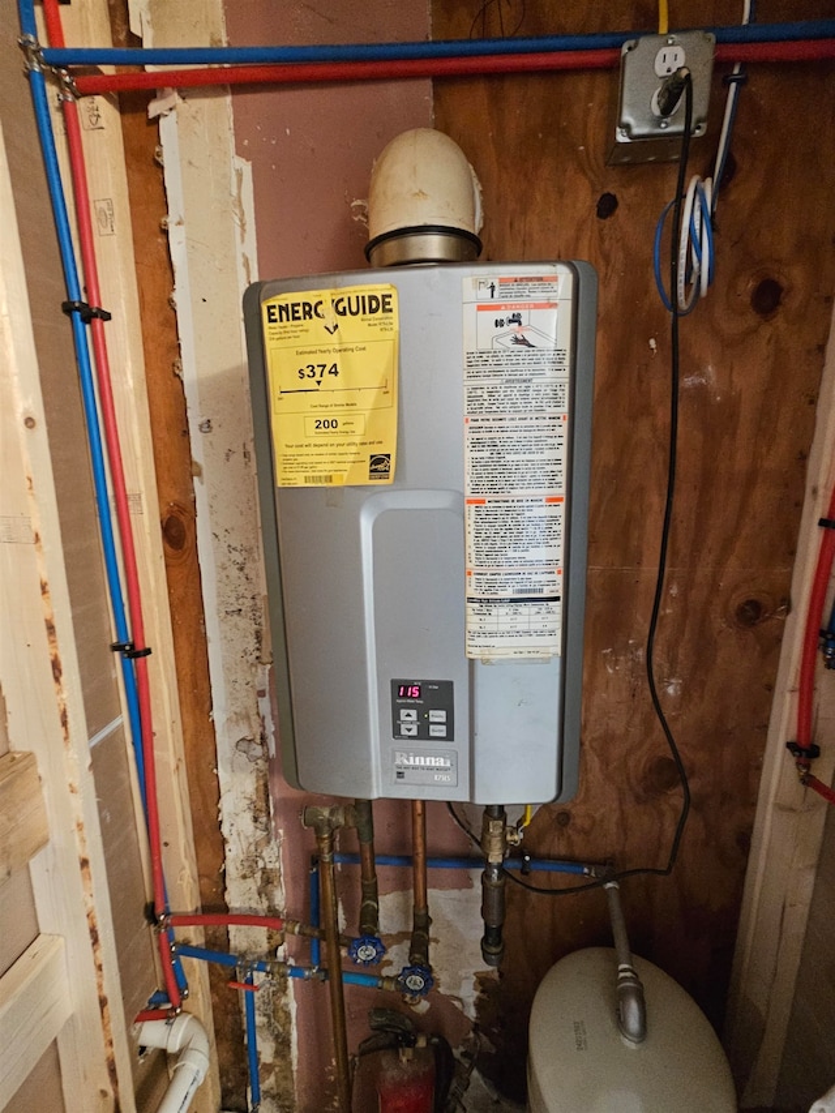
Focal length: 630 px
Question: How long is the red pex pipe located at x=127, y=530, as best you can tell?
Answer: 115.1 centimetres

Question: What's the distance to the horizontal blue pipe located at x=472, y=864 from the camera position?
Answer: 91.9 centimetres

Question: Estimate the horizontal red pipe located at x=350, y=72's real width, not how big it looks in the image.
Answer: 1.8 centimetres

